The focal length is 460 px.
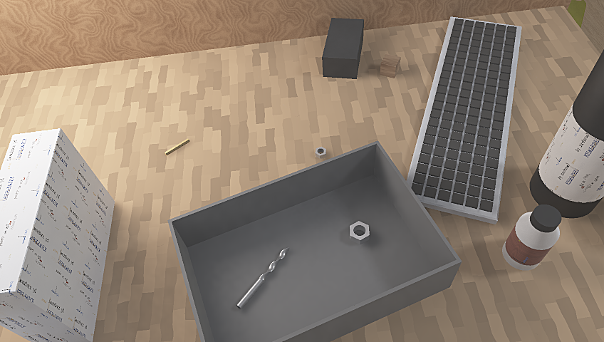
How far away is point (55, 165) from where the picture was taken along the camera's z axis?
541mm

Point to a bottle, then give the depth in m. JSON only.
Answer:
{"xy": [532, 237], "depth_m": 0.535}

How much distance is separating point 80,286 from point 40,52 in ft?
1.724

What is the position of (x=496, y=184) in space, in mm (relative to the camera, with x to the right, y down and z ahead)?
(276, 20, 652)

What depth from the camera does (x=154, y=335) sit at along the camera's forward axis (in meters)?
0.573

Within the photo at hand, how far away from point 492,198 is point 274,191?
30.1 centimetres

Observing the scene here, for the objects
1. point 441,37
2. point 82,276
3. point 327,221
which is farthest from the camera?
point 441,37

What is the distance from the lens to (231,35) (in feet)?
2.892

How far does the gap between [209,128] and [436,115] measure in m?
0.375

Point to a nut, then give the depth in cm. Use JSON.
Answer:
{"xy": [359, 227], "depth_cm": 63.2}

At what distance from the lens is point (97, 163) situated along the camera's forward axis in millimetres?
748

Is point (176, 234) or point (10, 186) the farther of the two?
point (176, 234)

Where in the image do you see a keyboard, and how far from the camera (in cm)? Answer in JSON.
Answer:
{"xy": [467, 121], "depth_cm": 72.1}

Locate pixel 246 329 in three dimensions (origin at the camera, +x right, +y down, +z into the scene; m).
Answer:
(-0.068, 0.195, 0.567)

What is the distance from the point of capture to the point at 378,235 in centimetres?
63.0

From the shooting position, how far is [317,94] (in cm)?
80.5

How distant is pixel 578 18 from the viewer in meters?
1.468

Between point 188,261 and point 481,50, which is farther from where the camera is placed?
point 481,50

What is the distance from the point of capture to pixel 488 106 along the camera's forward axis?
73.7cm

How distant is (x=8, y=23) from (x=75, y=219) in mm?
468

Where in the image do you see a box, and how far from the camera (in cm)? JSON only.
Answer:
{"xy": [342, 48], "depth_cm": 80.2}
